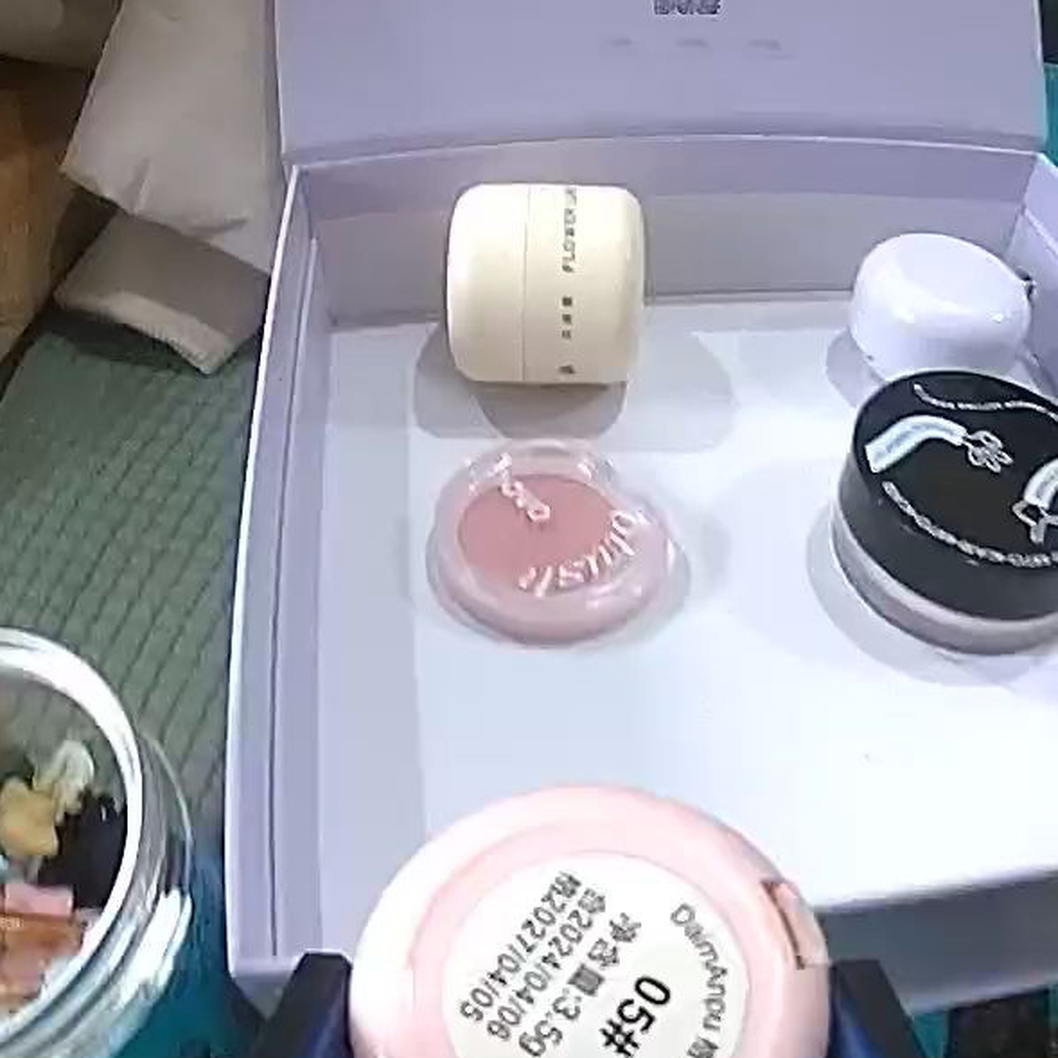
Prompt: Which side, right or left, should the arm veer to avoid clipping the open lilac box seen at 342,685?
Response: Right.

Prompt: Lowering the maximum range of a depth filter until one of the pink round compact or the black jar seen at 979,514 is dropped, which goes first?
Response: The black jar.

Prompt: Would it be wrong to say the black jar seen at 979,514 is in the left half of the picture?
Response: Yes.

Prompt: Would pushing the black jar seen at 979,514 away from the cream jar seen at 548,284 send it rightward in this image?
Response: Yes.

